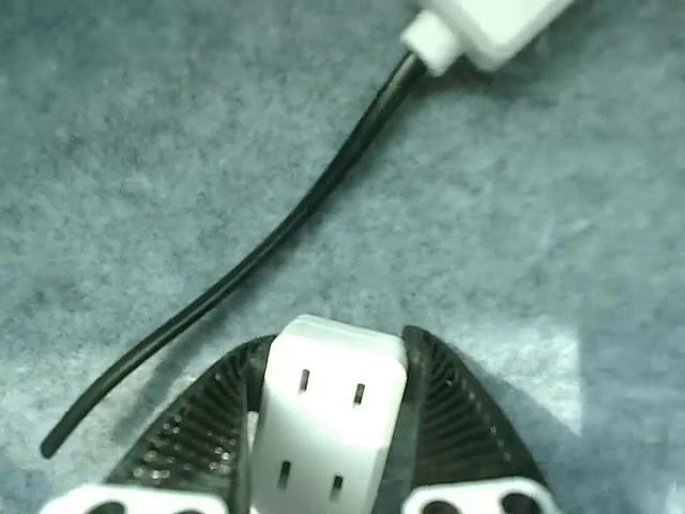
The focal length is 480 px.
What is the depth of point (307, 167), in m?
0.113
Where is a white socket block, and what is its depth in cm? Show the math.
Position in the image: (336, 375)
Endpoints: (260, 411), (393, 432)
Apparent span = sqrt((393 - 260)^2 + (432 - 411)^2) = 135 px
Actual span ≈ 2.9 cm
Distance = focal length * actual span / apparent span = 480 * 2.9 / 135 = 10.3 cm
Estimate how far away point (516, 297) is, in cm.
11.2
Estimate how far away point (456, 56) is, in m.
0.096
